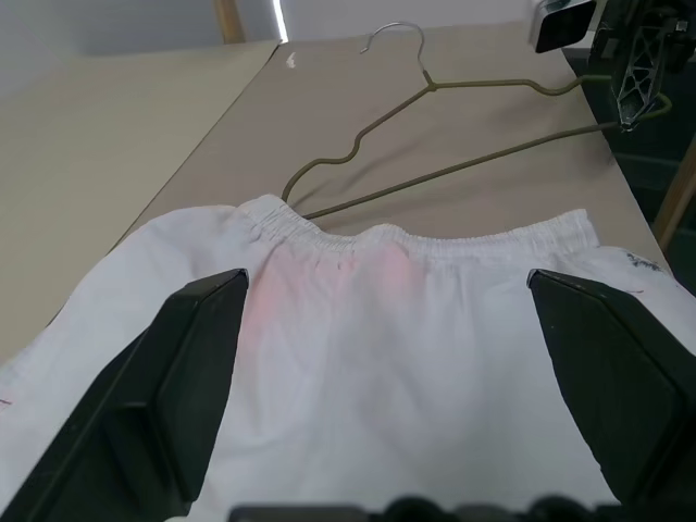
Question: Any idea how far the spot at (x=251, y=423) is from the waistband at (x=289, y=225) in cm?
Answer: 14.4

